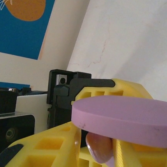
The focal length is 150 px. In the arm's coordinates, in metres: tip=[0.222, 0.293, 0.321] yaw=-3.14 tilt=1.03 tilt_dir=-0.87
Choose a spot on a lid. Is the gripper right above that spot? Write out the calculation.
Lid: at (134, 120)
Where the gripper would land: (96, 128)
Gap right in the image: about 0.039 m
Gap up in the image: about 0.007 m
Image right, in the arm's axes = (cos(yaw), sin(yaw)) = (cos(-3.14), sin(-3.14)) = (-1.000, -0.002)
Image up, in the arm's axes = (-sin(yaw), cos(yaw)) = (0.002, -1.000)
Move = gap right * image right + gap up * image up = 0.039 * (-1.000, -0.002) + 0.007 * (0.002, -1.000) = (-0.039, -0.007) m
Target = tip + move = (0.222, 0.293) + (-0.039, -0.007) = (0.183, 0.286) m
Length of the move = sqrt((-0.039)^2 + (-0.007)^2) = 0.040 m
Lined up (within 0.02 m)? 0.040 >= 0.02, so no
